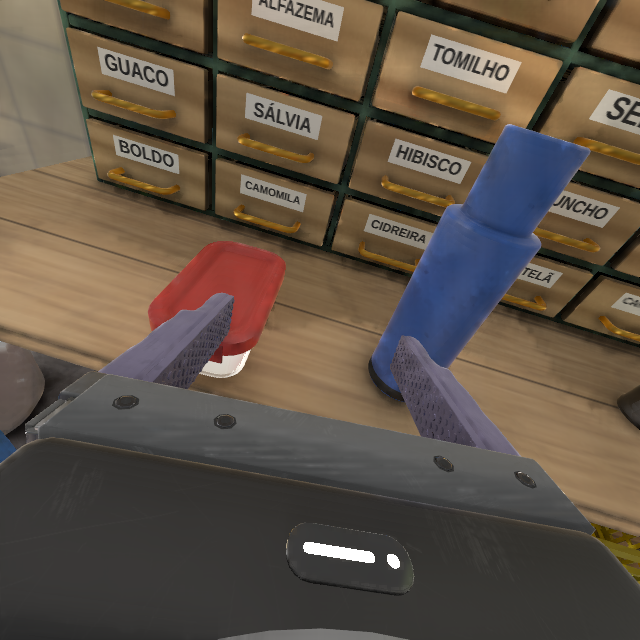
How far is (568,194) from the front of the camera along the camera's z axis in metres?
0.422

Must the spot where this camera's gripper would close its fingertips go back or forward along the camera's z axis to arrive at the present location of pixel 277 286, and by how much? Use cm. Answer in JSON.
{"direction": "forward", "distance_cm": 14.1}

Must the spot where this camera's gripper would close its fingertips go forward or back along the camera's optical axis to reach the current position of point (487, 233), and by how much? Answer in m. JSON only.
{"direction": "forward", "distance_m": 0.028}

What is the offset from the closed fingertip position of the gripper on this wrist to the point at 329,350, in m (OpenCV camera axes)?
(0.014, 0.029, 0.181)

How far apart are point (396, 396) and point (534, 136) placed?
0.245 meters

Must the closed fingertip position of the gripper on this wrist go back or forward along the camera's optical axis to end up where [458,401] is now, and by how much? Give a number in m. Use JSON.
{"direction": "back", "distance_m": 0.064}

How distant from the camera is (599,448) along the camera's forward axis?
0.348 meters

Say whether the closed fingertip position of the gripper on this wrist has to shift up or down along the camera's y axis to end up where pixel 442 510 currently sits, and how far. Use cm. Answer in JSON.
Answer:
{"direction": "down", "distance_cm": 2.8}

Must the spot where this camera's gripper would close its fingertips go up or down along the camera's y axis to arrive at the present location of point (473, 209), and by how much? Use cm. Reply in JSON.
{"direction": "up", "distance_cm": 9.0}

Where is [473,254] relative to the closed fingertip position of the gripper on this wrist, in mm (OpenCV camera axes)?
(115, -56, 36)

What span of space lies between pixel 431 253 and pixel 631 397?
15.34 inches

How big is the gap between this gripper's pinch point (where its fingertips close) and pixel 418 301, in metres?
0.124

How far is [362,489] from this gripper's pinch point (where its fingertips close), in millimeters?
130

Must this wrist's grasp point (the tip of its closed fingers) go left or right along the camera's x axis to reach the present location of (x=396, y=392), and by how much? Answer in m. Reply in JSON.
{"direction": "right", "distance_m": 0.084}

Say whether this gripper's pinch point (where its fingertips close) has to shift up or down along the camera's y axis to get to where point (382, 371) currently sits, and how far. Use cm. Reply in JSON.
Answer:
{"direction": "down", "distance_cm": 4.7}

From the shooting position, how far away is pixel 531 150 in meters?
0.188

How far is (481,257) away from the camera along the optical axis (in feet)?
0.723

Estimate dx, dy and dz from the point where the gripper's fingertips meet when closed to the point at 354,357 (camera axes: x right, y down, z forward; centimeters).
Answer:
(4.5, 3.7, 18.2)

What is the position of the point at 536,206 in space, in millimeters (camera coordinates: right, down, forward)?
(146, -76, 204)

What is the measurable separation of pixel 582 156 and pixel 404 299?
15.3 centimetres
